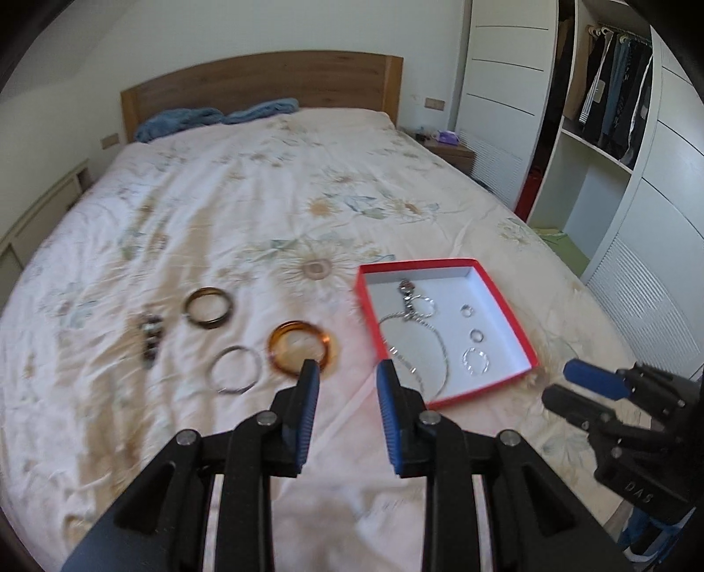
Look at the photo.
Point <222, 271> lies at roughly 408 millimetres from the camera.
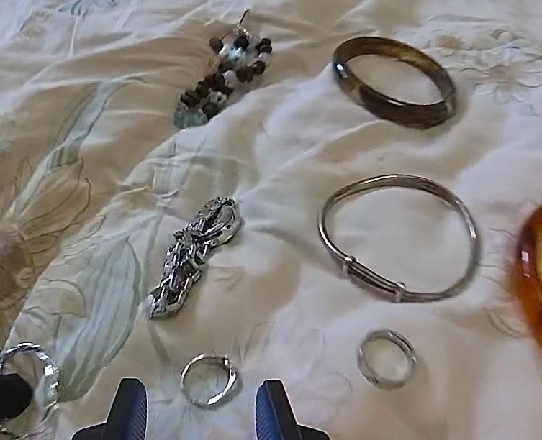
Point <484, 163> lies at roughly 205 millimetres from the camera.
